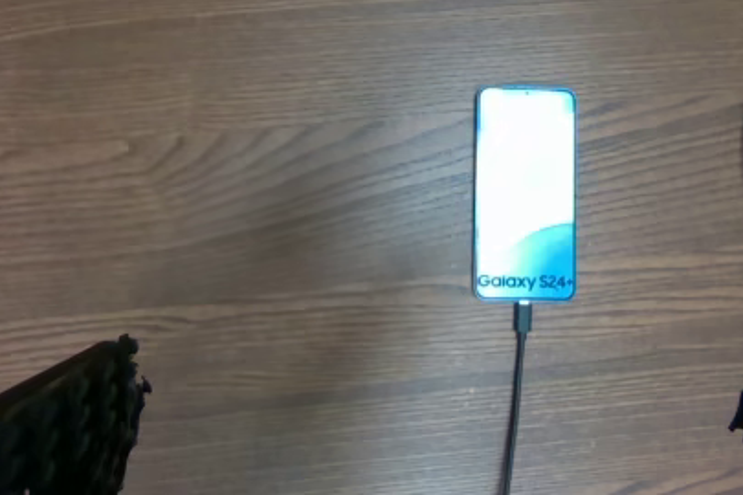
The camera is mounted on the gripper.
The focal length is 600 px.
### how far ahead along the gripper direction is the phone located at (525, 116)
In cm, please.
34.9

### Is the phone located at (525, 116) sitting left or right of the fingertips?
right

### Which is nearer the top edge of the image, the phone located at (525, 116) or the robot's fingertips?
the phone located at (525, 116)

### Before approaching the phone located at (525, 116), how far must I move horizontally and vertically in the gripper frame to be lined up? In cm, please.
right 7.7, down 9.2

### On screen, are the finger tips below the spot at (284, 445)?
no

